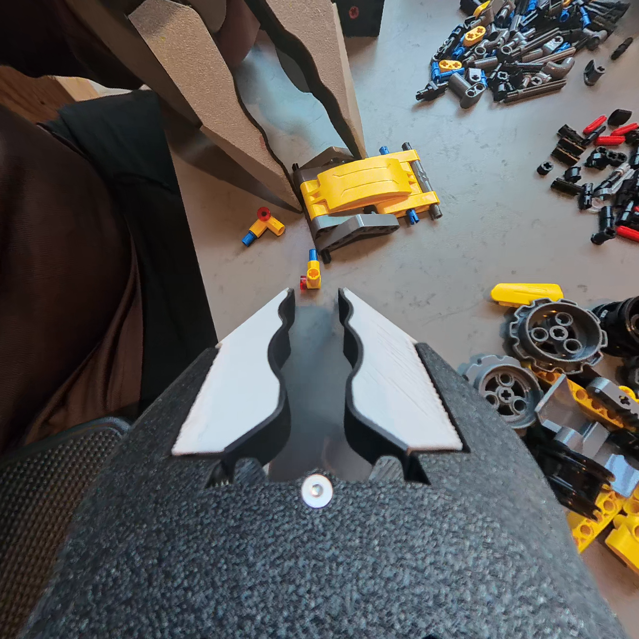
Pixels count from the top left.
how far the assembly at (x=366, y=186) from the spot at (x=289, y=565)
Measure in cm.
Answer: Around 15.8 centimeters
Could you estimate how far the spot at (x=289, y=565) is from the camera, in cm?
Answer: Around 4.2 centimeters
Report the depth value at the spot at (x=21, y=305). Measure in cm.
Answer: Around 17.9 centimeters
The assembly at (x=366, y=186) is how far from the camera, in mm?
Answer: Around 149 millimeters
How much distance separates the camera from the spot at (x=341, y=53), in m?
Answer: Around 0.129 meters
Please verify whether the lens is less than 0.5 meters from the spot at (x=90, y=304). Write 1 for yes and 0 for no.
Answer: 1
